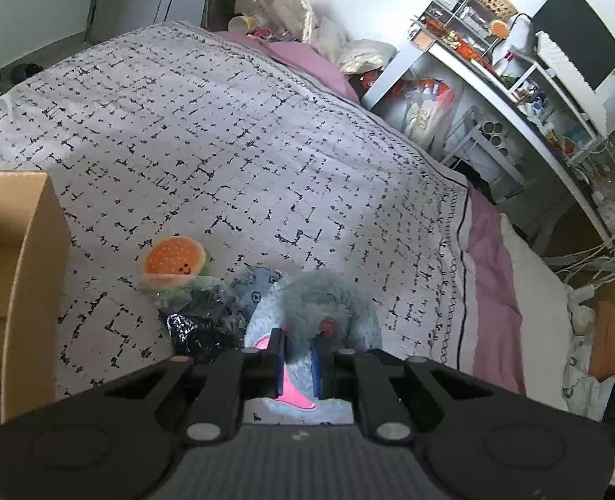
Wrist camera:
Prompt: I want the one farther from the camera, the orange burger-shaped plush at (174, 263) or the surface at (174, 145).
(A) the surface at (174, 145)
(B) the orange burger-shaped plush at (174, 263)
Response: A

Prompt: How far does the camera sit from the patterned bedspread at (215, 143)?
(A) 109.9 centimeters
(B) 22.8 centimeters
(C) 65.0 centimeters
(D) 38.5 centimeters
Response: D

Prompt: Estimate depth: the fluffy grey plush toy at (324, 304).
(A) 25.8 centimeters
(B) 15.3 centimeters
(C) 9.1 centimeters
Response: B

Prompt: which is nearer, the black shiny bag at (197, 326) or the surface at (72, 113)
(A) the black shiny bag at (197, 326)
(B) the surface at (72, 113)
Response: A

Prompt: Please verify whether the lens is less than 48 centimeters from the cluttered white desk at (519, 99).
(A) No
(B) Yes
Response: A

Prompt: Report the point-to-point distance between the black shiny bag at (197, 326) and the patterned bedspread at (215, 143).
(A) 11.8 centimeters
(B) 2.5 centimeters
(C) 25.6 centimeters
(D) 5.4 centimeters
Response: C

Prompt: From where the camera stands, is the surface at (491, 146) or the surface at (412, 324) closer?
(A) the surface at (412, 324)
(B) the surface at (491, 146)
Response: A

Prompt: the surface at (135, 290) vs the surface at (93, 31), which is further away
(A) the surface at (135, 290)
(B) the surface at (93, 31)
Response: B

